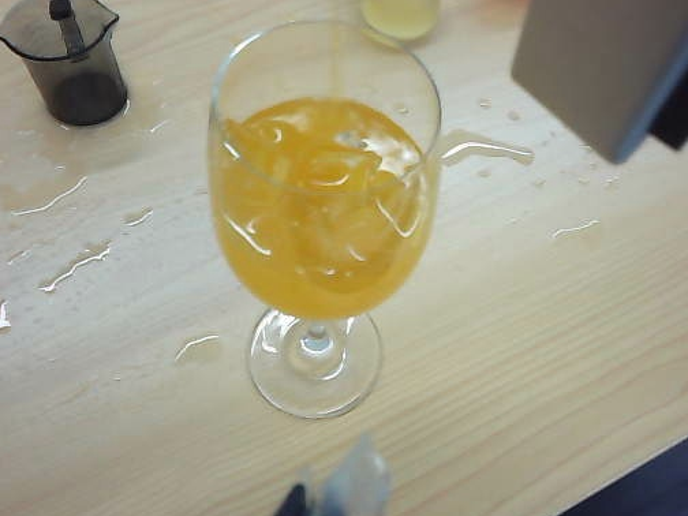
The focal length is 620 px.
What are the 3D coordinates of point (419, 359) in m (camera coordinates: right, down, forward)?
(0.043, 0.057, 0.346)

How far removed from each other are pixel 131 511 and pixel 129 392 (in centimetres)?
5.9

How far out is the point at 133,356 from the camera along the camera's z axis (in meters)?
0.340

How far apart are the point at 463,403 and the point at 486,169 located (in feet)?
0.533

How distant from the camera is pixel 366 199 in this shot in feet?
0.549

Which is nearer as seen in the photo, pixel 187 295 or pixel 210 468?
pixel 210 468

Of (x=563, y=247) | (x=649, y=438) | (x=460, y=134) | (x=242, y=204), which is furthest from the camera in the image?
(x=460, y=134)

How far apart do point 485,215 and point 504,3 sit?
0.205 metres

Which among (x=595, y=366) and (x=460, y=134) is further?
(x=460, y=134)

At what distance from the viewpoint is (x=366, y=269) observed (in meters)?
0.192

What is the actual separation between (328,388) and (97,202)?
182 mm

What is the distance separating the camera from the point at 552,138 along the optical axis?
43.0 cm

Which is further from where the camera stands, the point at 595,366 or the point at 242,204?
the point at 595,366

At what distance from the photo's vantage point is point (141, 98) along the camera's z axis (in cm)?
42.7

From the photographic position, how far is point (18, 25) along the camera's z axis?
378 mm

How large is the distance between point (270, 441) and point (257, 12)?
0.319 meters

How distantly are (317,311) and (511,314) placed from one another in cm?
18.7

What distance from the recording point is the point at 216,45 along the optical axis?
455 millimetres

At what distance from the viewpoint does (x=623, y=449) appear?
1.072ft

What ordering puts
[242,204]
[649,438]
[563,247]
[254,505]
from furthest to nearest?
[563,247], [649,438], [254,505], [242,204]

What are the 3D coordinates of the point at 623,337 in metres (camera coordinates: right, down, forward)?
(0.164, 0.047, 0.358)

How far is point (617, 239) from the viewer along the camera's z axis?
0.392 meters

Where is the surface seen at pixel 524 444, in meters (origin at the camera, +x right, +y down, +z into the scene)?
(0.096, 0.099, 0.326)
